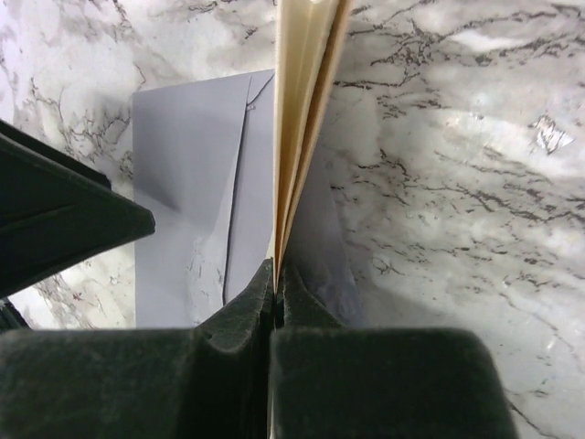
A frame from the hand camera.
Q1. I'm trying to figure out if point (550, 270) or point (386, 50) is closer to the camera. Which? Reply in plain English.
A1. Point (550, 270) is closest.

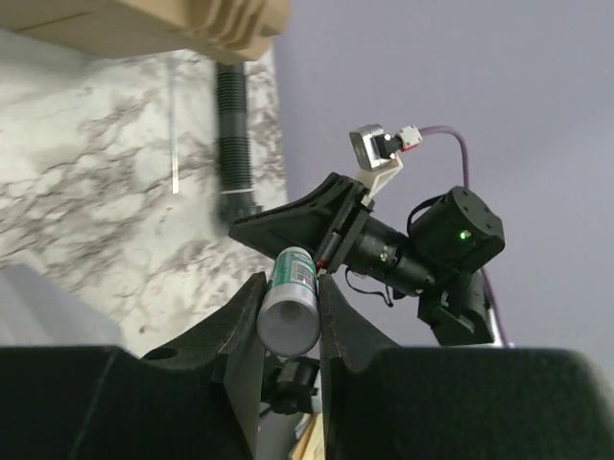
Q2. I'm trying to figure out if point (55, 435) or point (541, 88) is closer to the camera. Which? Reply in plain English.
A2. Point (55, 435) is closest.

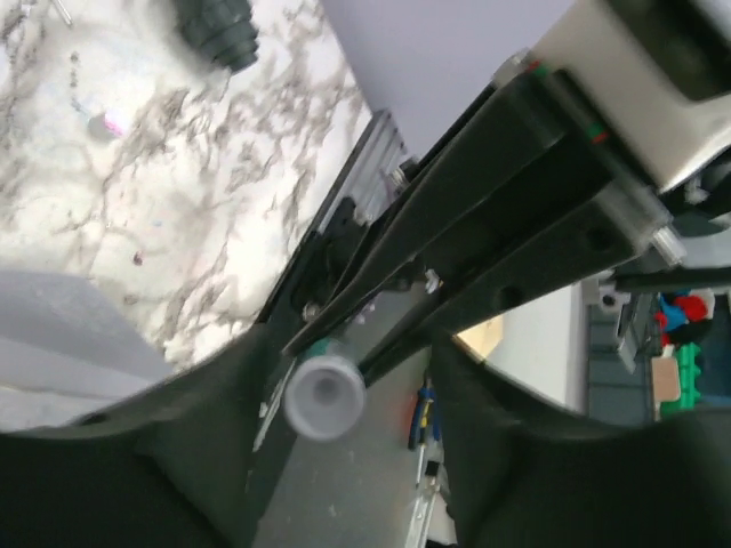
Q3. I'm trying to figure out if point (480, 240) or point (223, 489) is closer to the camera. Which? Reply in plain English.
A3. Point (223, 489) is closest.

